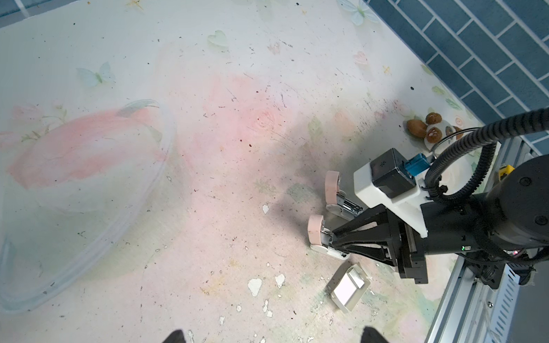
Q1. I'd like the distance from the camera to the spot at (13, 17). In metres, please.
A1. About 0.350 metres.

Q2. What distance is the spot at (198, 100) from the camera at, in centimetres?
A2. Roughly 37.3 centimetres from the viewpoint.

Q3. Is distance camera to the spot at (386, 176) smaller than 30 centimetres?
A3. Yes

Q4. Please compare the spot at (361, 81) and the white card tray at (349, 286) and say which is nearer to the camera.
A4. The white card tray at (349, 286) is in front.

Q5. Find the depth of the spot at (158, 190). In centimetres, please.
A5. Roughly 30.3 centimetres.

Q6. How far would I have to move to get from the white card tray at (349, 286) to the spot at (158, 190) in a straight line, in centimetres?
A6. approx 29.3 centimetres

